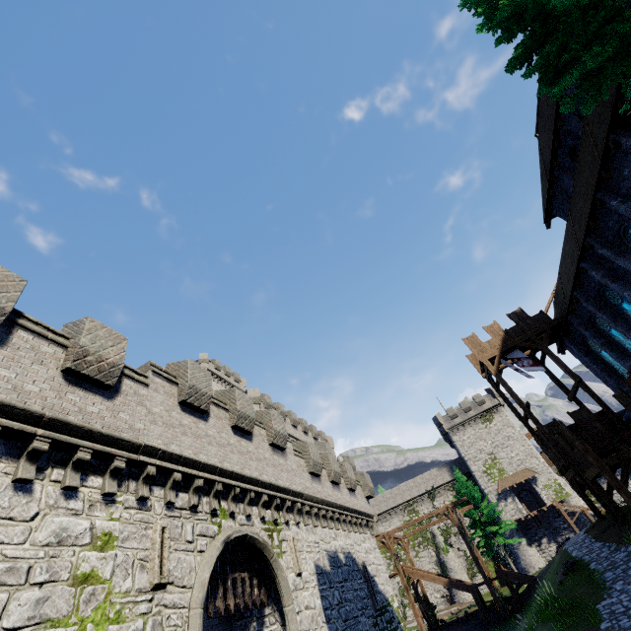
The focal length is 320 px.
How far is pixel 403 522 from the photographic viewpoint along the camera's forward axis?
51906 millimetres

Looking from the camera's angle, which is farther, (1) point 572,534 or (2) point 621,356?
(1) point 572,534

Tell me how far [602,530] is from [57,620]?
2371 cm

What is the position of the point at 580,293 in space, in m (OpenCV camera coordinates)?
(17.41, -1.46, 20.75)

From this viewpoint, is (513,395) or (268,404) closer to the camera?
(513,395)

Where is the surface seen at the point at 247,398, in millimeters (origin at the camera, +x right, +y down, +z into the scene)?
(-3268, 4031, 15266)

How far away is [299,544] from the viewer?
14.5 metres

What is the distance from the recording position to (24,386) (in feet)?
23.8

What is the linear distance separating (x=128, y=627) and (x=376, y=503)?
56.1 meters

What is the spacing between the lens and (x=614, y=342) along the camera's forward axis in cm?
2053

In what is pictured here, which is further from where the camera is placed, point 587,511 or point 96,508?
point 587,511

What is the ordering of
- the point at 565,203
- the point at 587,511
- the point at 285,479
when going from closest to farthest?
the point at 285,479, the point at 565,203, the point at 587,511

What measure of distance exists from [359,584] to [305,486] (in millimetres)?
6706

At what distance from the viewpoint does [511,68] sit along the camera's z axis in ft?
33.7

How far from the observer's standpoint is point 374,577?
65.7ft

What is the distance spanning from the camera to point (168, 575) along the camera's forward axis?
326 inches

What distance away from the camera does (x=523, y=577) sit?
953 inches

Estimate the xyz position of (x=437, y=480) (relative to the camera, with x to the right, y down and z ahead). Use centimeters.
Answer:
(2030, 2753, 5259)

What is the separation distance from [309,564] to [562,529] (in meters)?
45.2

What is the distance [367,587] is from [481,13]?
26.9m

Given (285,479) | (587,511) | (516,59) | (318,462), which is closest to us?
(516,59)

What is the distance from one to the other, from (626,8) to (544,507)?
171ft

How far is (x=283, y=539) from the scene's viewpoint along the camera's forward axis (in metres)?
13.7
